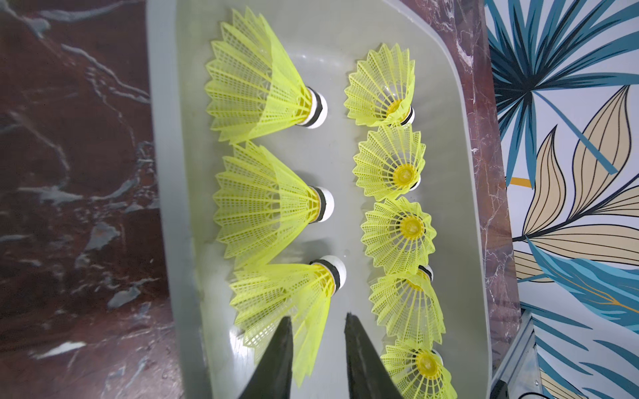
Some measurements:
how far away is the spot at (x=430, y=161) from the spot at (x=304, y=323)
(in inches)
approximately 8.4 inches
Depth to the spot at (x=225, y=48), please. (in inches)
approximately 5.0 inches
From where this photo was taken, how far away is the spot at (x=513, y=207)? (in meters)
approximately 0.512 meters
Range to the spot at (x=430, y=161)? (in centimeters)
approximately 25.0 centimeters
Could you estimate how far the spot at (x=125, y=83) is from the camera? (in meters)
approximately 0.122 meters
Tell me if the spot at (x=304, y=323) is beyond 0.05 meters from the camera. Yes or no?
yes
